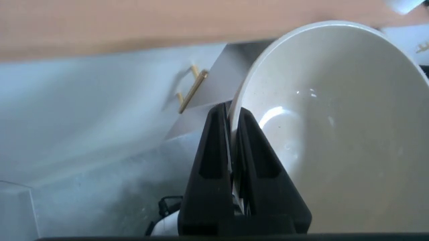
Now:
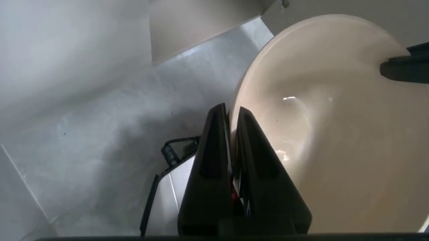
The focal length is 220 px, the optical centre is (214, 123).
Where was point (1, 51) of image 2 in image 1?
[111, 136]
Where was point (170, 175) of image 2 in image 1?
[163, 221]
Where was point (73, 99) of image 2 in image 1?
[105, 160]
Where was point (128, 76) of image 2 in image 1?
[143, 149]
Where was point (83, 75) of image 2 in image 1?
[124, 147]
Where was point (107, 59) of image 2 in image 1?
[142, 140]
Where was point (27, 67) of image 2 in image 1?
[110, 142]
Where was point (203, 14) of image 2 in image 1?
[198, 114]
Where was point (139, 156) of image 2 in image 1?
[132, 211]
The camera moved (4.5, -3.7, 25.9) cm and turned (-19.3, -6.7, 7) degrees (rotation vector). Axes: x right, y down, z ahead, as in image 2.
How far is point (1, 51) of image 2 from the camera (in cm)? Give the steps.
Match in image 1: (111, 136)
Lens distortion: small
Corrected for the turn = (111, 136) rotated by (19.3, 6.7, -7) degrees = (136, 73)
Parallax in x = 136 - 1 = 135 px
Pixels from centre = 136 - 214 = -78 px
Depth = (focal length * move right - pixels from centre * move ahead) / parallax = (220 * 4.5 - (-78) * 25.9) / 135 = (990 - (-2020.2)) / 135 = 3010.2 / 135 = 22.3 cm
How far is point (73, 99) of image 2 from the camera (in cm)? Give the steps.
Match in image 1: (105, 160)
Lens distortion: small
Corrected for the turn = (105, 160) rotated by (19.3, 6.7, -7) degrees = (137, 96)
Parallax in x = 137 - 73 = 64 px
Pixels from centre = 137 - 214 = -77 px
Depth = (focal length * move right - pixels from centre * move ahead) / parallax = (220 * 4.5 - (-77) * 25.9) / 64 = (990 - (-1994.3)) / 64 = 2984.3 / 64 = 46.6 cm
